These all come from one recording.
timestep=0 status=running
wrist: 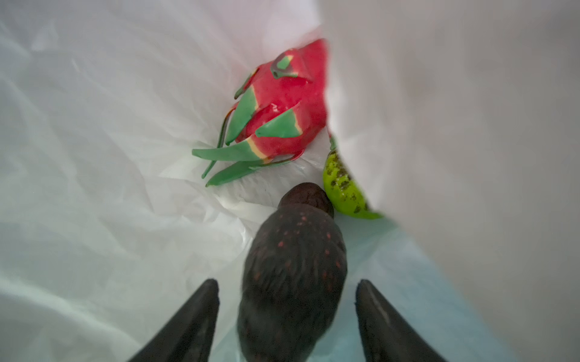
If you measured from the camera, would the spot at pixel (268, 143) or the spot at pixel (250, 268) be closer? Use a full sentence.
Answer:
Comparing how far the spot at pixel (268, 143) and the spot at pixel (250, 268) are from the camera, the nearer is the spot at pixel (250, 268).
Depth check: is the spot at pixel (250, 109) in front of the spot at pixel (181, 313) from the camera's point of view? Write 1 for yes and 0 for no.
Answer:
0
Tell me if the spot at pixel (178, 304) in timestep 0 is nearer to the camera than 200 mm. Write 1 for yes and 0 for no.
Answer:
0
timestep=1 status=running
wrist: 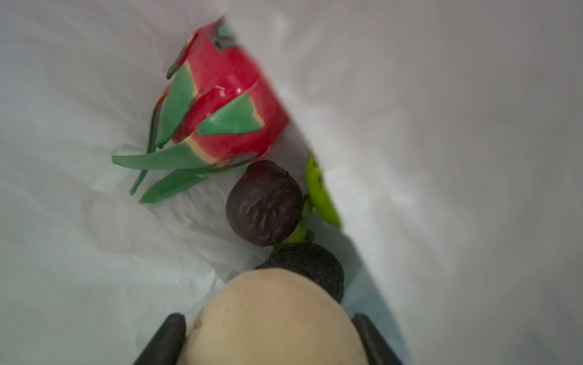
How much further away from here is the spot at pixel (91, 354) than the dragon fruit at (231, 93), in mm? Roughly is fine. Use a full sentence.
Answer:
Behind the dragon fruit at (231, 93), at a greater camera distance, sits the spot at pixel (91, 354), by 79 mm.
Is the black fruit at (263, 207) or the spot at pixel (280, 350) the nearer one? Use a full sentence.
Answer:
Depth-wise, of the black fruit at (263, 207) and the spot at pixel (280, 350), the nearer is the spot at pixel (280, 350).
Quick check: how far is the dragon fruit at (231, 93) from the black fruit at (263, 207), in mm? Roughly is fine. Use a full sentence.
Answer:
The estimated distance from the black fruit at (263, 207) to the dragon fruit at (231, 93) is 75 mm.
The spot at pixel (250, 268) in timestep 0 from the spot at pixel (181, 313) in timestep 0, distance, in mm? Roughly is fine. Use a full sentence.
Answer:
Going straight from the spot at pixel (250, 268) in timestep 0 to the spot at pixel (181, 313) in timestep 0 covers 29 mm.
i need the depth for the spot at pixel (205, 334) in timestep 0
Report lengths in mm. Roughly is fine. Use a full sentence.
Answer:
The depth of the spot at pixel (205, 334) in timestep 0 is 82 mm.
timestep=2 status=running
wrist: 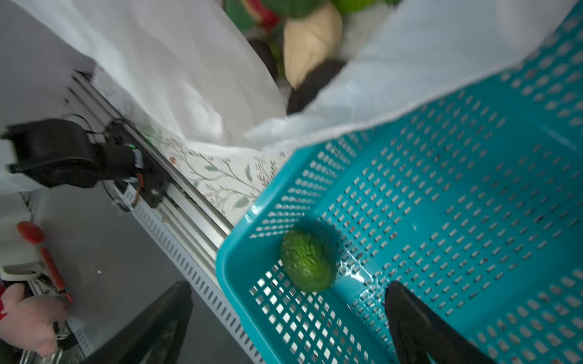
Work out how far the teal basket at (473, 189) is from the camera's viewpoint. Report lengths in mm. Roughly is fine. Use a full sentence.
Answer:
From the viewpoint of this photo, the teal basket at (473, 189) is 214 mm away.
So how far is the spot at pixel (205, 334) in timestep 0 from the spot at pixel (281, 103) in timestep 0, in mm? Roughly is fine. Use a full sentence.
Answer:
The vector from the spot at pixel (205, 334) in timestep 0 to the spot at pixel (281, 103) in timestep 0 has a length of 156 mm.
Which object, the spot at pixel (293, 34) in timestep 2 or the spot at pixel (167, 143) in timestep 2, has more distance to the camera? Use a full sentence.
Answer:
Of the pair the spot at pixel (293, 34) in timestep 2 and the spot at pixel (167, 143) in timestep 2, the one farther out is the spot at pixel (167, 143) in timestep 2.
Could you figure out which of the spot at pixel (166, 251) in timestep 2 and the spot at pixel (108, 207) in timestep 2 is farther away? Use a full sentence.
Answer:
Of the spot at pixel (166, 251) in timestep 2 and the spot at pixel (108, 207) in timestep 2, the one with the larger depth is the spot at pixel (108, 207) in timestep 2.
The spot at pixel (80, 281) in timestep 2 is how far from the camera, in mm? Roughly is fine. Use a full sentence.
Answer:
The spot at pixel (80, 281) in timestep 2 is at a depth of 480 mm.
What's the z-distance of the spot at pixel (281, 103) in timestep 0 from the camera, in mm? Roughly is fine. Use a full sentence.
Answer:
The range from the camera to the spot at pixel (281, 103) in timestep 0 is 178 mm.
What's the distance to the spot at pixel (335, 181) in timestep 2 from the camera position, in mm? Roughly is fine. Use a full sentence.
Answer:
The spot at pixel (335, 181) in timestep 2 is at a depth of 258 mm.
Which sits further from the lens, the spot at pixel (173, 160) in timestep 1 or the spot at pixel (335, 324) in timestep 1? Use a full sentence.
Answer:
Of the spot at pixel (335, 324) in timestep 1 and the spot at pixel (173, 160) in timestep 1, the one sitting further away is the spot at pixel (173, 160) in timestep 1.
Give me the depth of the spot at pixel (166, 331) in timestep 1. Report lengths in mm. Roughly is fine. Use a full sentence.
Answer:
The estimated depth of the spot at pixel (166, 331) in timestep 1 from the camera is 81 mm.
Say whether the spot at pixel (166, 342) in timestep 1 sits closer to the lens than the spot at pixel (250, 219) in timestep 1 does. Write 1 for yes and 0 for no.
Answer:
1
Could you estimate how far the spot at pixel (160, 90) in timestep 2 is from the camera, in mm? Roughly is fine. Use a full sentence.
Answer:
From the lens, the spot at pixel (160, 90) in timestep 2 is about 143 mm away.
